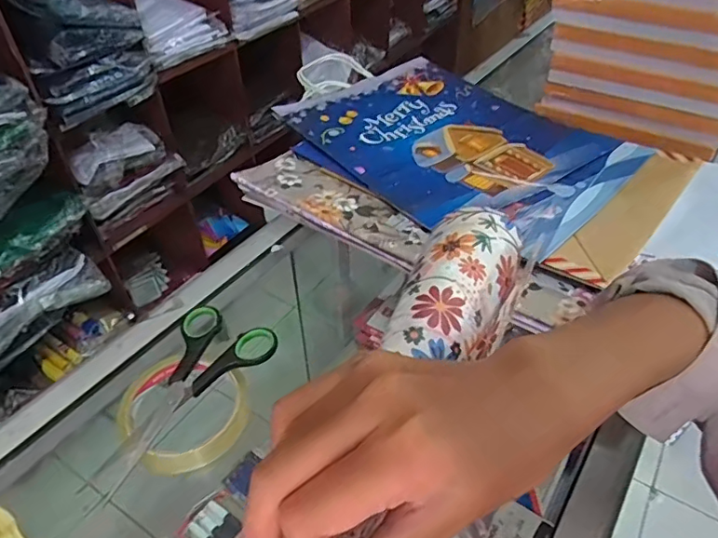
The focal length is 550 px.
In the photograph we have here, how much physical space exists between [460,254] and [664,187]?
403 mm

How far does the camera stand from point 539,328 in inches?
17.66

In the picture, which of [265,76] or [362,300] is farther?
[265,76]

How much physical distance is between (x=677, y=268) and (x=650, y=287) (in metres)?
0.033

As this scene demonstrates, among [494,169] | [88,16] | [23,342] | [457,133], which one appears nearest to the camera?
[494,169]

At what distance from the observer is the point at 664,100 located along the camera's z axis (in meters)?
0.624

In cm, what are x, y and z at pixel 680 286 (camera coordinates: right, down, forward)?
(18.1, 1.0, 30.7)

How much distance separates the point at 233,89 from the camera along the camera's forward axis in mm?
1380

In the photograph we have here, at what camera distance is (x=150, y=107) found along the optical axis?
3.870ft

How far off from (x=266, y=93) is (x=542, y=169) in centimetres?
121.9

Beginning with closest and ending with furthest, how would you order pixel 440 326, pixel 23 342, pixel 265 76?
pixel 440 326, pixel 23 342, pixel 265 76

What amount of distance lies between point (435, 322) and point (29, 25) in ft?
3.407

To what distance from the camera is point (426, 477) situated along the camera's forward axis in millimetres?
156

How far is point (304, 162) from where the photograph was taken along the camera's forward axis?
0.626 m

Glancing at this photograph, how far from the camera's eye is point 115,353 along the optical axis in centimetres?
44.7

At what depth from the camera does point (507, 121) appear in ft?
2.158

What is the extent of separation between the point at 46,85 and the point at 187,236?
0.567 m

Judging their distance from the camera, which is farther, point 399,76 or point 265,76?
point 265,76

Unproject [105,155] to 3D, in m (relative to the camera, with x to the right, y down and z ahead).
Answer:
(-0.523, -0.234, 1.128)

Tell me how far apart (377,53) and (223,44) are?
0.704 m

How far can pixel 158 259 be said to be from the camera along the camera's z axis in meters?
1.596

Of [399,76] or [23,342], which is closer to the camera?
[399,76]

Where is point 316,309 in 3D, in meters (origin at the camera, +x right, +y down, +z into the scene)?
(-0.054, 0.051, 0.693)
